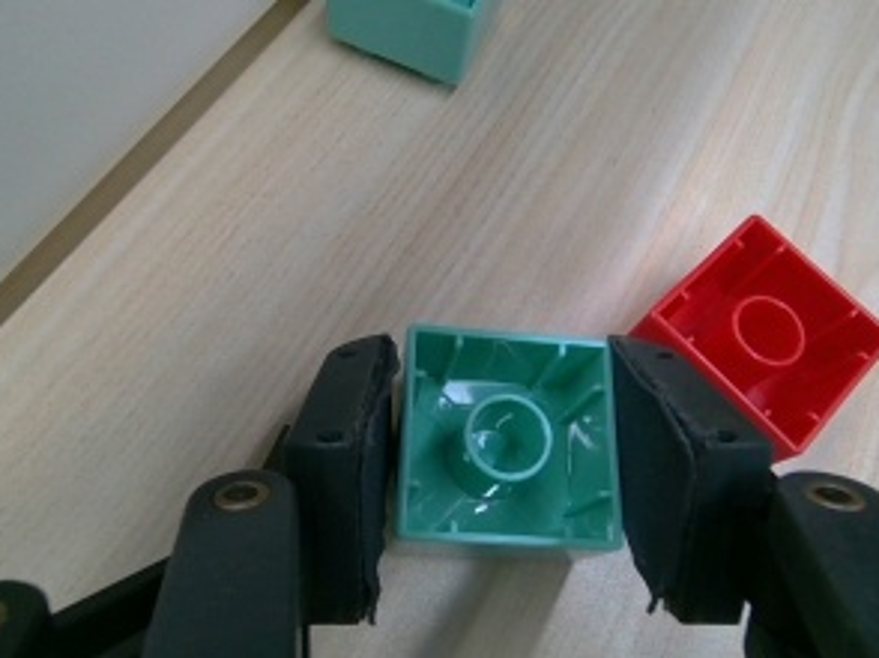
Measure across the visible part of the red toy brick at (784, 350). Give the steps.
Real size ≈ 3.1 cm
Edges: (693, 272), (841, 399)
Size in the image = √((841 − 693)² + (399 − 272)²) = 195 px
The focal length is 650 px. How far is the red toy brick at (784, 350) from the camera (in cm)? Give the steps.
Depth = focal length × real size / size in the image = 650 × 3.1 / 195 = 10.3 cm
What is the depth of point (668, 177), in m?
0.14
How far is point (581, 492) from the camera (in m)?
0.10
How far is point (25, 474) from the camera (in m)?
0.10
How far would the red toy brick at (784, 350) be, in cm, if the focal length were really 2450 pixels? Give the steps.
Depth = focal length × real size / size in the image = 2450 × 3.1 / 195 = 38.9 cm
